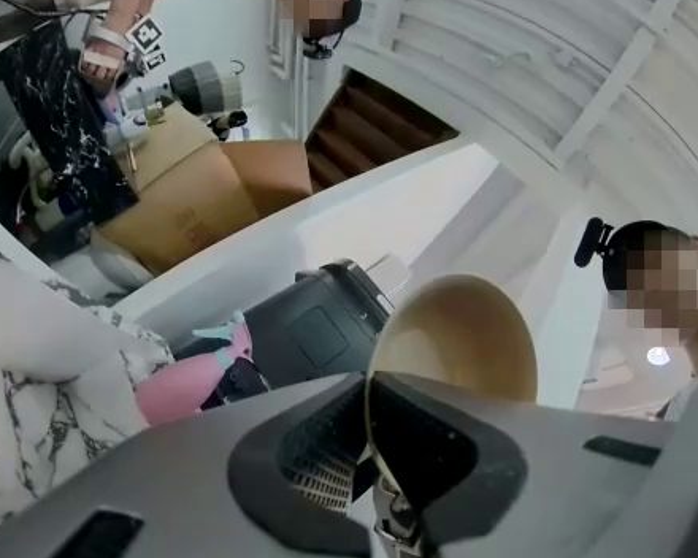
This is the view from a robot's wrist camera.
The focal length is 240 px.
which one closer to camera, the tan bowl at pixel [459, 335] or the spot at pixel [473, 95]?
tan bowl at pixel [459, 335]
The tan bowl at pixel [459, 335] and the spot at pixel [178, 319]: distance, in mm? Just the number.
881
depth of the spot at pixel [397, 157]
I need it in mm. Just the number.
1895
